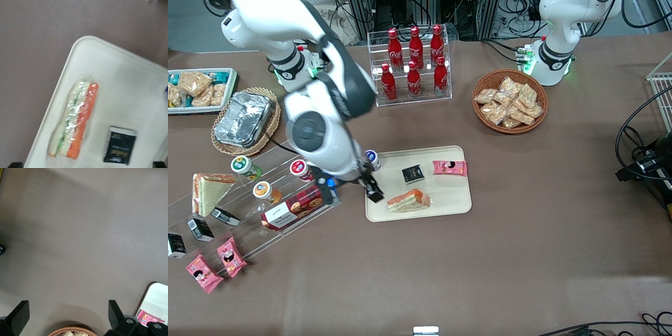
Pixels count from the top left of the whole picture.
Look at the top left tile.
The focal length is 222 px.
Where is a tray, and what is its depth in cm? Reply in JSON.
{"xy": [119, 79], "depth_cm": 42.2}
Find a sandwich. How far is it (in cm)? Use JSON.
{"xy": [74, 119], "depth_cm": 37.3}
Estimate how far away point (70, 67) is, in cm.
41.2
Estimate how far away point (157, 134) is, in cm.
45.9
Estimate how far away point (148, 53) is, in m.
0.410
